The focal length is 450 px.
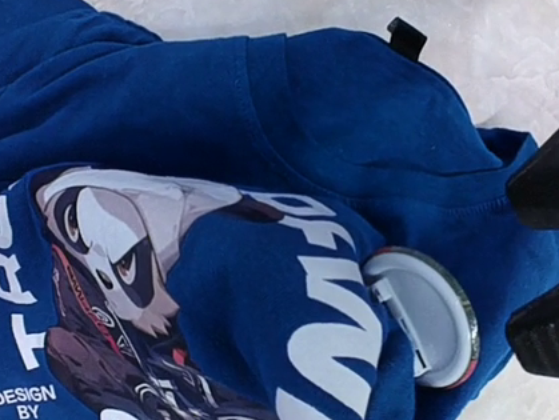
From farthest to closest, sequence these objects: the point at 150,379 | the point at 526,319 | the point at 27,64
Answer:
the point at 27,64 → the point at 150,379 → the point at 526,319

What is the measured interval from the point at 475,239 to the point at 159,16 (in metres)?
0.183

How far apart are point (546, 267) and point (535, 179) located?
0.308ft

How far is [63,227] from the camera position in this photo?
0.521 ft

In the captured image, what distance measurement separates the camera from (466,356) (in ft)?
0.350

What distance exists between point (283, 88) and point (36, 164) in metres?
0.108

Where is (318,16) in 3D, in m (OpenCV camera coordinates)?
(0.018, -0.096, 0.217)

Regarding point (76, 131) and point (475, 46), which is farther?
point (475, 46)

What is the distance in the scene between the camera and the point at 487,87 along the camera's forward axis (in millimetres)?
225

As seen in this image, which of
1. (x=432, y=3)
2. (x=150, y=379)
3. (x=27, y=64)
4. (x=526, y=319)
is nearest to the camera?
(x=526, y=319)

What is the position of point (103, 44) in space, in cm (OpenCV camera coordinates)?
(-7.8, -7.0, 18.5)

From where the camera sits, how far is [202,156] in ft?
0.601

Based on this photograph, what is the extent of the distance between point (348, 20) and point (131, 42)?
10.6cm

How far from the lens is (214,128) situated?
17.9 cm

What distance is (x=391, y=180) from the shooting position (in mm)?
200

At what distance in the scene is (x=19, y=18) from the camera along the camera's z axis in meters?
0.195

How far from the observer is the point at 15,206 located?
179 mm

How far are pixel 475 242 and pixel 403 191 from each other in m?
0.041

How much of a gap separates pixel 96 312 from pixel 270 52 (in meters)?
0.122

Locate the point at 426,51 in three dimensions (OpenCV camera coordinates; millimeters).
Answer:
(74, -82, 222)

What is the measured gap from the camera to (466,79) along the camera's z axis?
224 millimetres

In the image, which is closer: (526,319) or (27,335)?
(526,319)

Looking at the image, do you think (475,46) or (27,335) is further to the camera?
(475,46)
